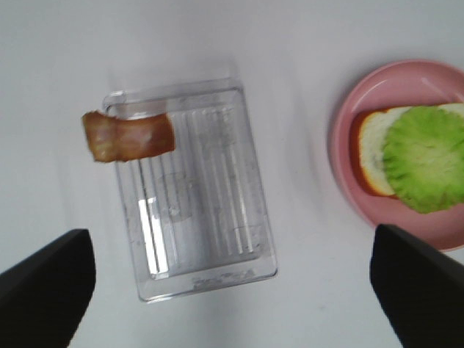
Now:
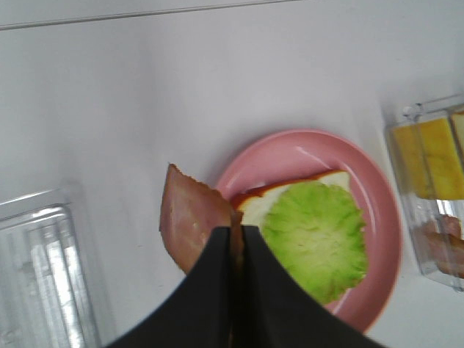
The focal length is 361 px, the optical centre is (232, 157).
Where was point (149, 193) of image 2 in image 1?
[291, 102]
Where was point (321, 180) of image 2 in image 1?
[440, 107]
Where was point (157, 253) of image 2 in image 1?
[293, 150]
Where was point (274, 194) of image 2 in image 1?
[396, 112]
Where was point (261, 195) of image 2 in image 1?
[385, 111]
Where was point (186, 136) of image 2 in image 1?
[323, 61]
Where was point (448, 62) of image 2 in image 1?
out of view
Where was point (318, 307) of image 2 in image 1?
on the gripper
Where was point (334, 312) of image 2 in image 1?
[441, 225]
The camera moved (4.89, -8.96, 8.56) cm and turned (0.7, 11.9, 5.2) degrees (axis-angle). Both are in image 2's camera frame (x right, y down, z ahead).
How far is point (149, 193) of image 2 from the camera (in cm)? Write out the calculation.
Match in image 1: (291, 102)
Lens distortion: small
Without the rotation = (291, 102) rotated by (-0.7, -11.9, -5.2) degrees = (211, 105)
Parallax in y = 105 - 193 = -88 px
Pixels from centre = 105 - 157 = -52 px
Depth = (focal length * move down - pixels from centre * move ahead) / parallax = (361 * (-8.96) - (-52) * 8.56) / (-88) = (-3234.56 - (-445.12)) / (-88) = -2789.44 / (-88) = 31.7 cm
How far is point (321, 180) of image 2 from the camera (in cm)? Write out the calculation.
Match in image 1: (440, 107)
Lens distortion: small
Without the rotation = (440, 107) rotated by (-0.7, -11.9, -5.2) degrees = (345, 102)
Parallax in y = 102 - 180 = -78 px
Pixels from centre = 102 - 157 = -55 px
Depth = (focal length * move down - pixels from centre * move ahead) / parallax = (361 * (-8.96) - (-55) * 8.56) / (-78) = (-3234.56 - (-470.8)) / (-78) = -2763.76 / (-78) = 35.4 cm
